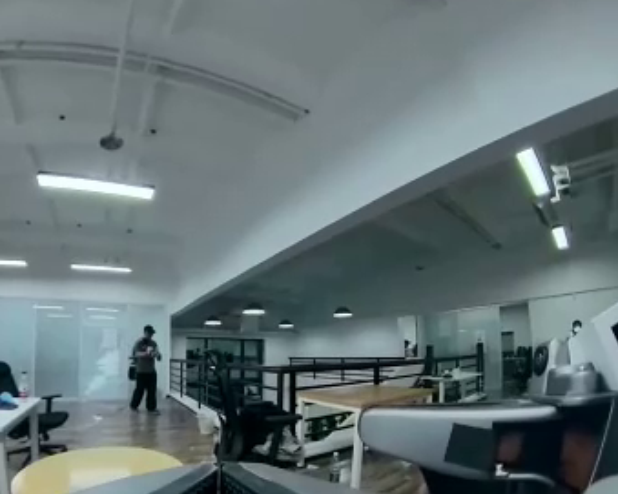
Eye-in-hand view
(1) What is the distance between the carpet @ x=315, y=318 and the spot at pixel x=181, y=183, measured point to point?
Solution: Not in this picture
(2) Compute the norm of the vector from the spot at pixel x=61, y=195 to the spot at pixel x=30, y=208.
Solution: 0.86 m
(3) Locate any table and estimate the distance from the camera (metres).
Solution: x=90, y=473, 0.51 m
